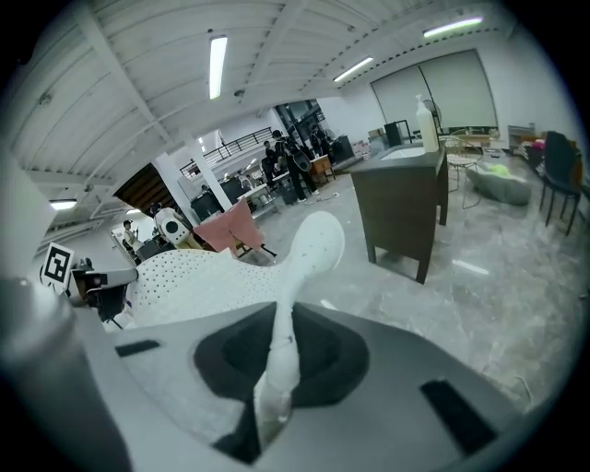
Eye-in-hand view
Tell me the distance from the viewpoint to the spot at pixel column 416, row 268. Roughly 30.5 in from the viewpoint.
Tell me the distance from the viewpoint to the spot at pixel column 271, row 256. Roughly 72.4 in from the viewpoint.
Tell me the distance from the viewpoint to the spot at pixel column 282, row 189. Roughly 139.1 in from the viewpoint.
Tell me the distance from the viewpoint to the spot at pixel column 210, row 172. Roughly 100.3 in from the viewpoint.
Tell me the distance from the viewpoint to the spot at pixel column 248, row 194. Roughly 112.8 in from the viewpoint.
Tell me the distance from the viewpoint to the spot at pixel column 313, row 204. Roughly 109.9 in from the viewpoint.
